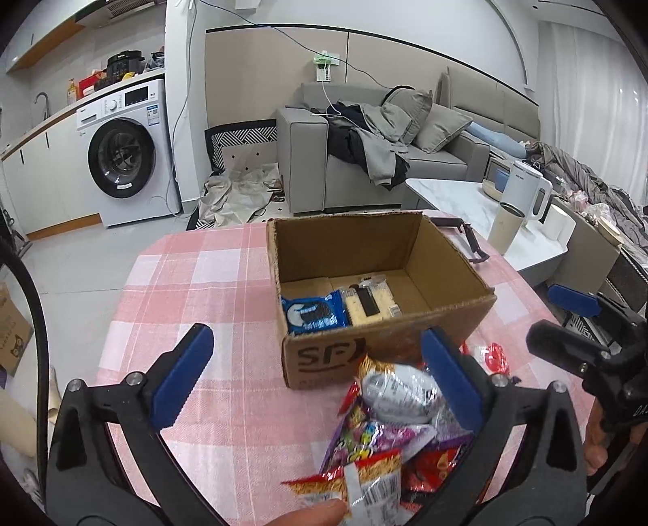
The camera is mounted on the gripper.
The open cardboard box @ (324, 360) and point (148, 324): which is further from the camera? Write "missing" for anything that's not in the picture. Point (148, 324).
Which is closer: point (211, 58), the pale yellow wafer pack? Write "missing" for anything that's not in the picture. The pale yellow wafer pack.
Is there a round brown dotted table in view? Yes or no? No.
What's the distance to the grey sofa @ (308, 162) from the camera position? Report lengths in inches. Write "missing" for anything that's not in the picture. About 65.1 in.
